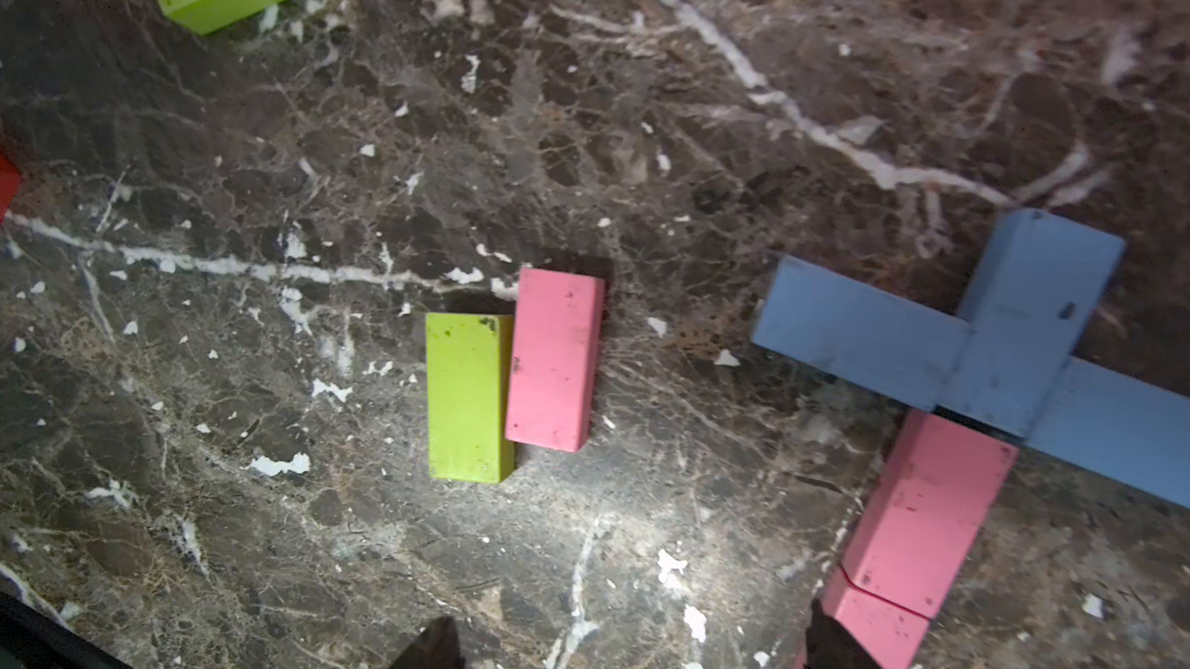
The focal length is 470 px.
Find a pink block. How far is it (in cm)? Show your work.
Location: (559, 313)
Opposite edges: (512, 356), (596, 365)
Size in the image = √((596 - 512)² + (365 - 356)²) = 84 px
Actual size ≈ 3.1 cm
Distance from the camera = focal length · actual size / size in the image = 470 · 3.1 / 84 = 17.3 cm
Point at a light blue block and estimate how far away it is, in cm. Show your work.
Location: (877, 339)
Opposite edges: (768, 297), (952, 369)
Size in the image = √((952 - 768)² + (369 - 297)²) = 198 px
Actual size ≈ 6.1 cm
Distance from the camera = focal length · actual size / size in the image = 470 · 6.1 / 198 = 14.5 cm
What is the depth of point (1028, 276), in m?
0.140
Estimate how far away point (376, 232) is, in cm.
18.8
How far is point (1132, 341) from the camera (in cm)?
14.9
